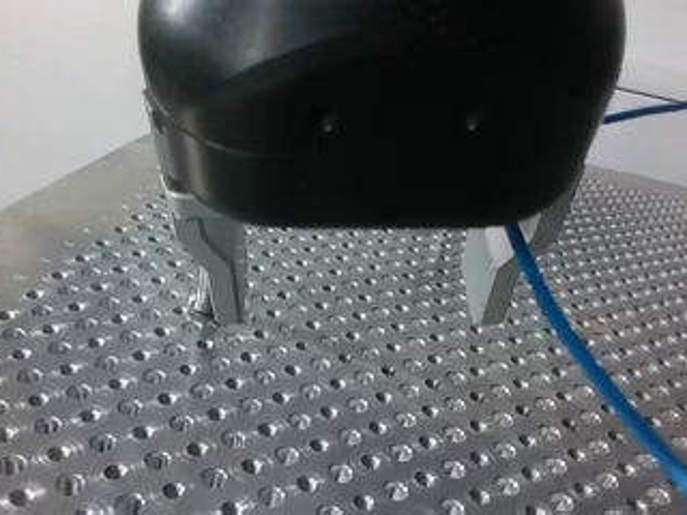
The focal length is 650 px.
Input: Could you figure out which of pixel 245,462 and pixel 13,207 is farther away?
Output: Pixel 13,207
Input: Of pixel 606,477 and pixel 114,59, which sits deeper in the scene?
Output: Pixel 114,59
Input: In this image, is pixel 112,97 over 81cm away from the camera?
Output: Yes
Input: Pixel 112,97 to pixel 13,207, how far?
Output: About 99.4cm
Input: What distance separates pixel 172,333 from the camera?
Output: About 28.1cm
